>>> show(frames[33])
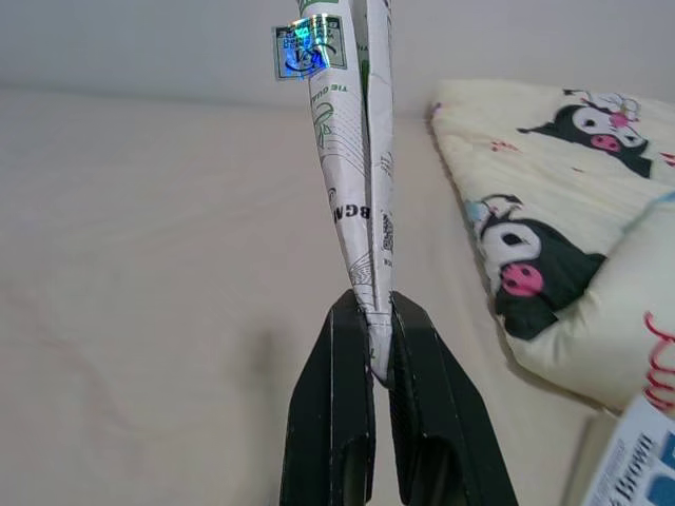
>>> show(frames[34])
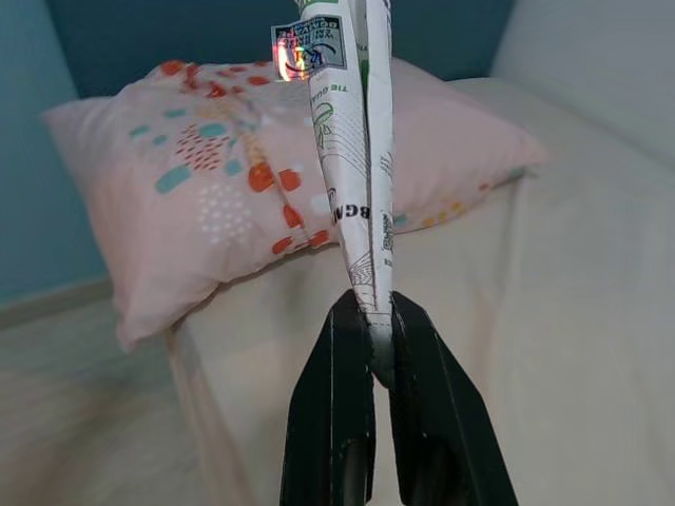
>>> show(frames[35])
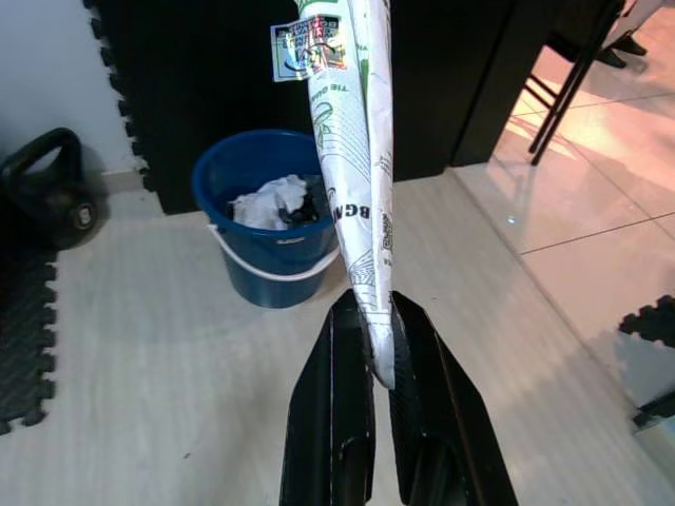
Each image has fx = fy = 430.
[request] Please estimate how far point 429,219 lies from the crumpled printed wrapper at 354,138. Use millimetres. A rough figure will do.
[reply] 1127
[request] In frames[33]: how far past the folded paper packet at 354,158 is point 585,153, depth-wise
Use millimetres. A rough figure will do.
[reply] 603
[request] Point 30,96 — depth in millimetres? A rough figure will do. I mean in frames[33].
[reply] 852
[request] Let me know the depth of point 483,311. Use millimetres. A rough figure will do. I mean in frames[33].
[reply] 473
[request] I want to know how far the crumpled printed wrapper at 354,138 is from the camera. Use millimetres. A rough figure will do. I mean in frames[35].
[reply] 108
